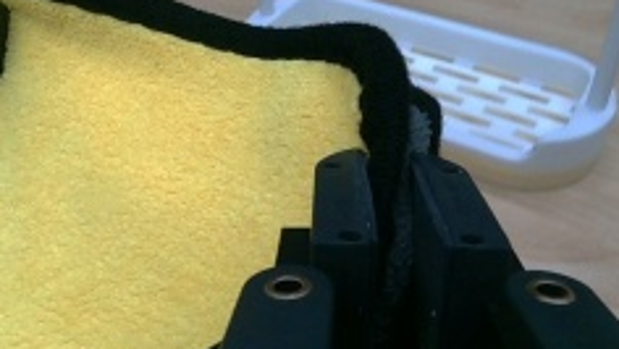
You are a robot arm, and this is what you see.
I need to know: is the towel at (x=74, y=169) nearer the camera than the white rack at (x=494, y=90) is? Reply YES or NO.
YES

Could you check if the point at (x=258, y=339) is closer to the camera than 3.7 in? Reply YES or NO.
YES

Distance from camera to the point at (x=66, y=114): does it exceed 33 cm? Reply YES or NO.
NO

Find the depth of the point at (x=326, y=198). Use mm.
87 mm

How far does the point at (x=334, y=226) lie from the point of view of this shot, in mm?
78 mm

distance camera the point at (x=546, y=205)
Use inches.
8.2 in

